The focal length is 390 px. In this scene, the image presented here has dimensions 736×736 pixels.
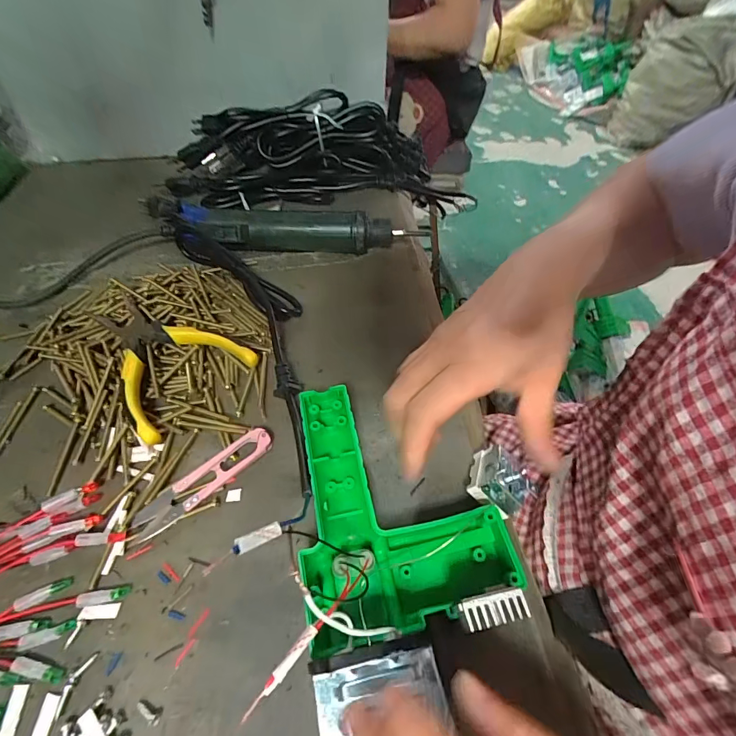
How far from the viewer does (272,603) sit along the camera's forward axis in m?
0.223

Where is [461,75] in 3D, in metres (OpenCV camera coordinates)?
(0.218, -0.683, 0.913)

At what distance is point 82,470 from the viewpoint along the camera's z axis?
27.3 centimetres

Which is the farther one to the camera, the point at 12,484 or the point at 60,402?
the point at 60,402

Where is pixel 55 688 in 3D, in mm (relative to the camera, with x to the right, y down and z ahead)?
(-161, 166, 202)

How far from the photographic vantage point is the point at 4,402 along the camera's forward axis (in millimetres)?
306

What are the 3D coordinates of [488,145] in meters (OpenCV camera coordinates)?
(0.643, -1.185, 2.088)

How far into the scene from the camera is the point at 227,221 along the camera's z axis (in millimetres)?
397

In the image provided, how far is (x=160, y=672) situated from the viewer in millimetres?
205

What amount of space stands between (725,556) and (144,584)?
0.947 feet

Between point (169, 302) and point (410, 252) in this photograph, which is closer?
point (169, 302)

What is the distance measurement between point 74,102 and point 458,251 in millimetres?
1356

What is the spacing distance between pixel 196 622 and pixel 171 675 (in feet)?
0.079

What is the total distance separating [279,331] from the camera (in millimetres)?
352

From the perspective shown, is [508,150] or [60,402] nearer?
[60,402]

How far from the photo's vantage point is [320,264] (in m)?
0.411

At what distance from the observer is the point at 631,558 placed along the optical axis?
218 mm

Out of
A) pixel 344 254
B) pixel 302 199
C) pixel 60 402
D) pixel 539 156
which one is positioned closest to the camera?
pixel 60 402

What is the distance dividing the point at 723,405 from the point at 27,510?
0.392 m

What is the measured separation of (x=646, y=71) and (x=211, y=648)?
106.92 inches

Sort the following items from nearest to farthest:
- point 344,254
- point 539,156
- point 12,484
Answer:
point 12,484
point 344,254
point 539,156

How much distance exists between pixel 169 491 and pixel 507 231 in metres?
1.796

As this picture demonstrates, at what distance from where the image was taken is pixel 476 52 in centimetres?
88.4
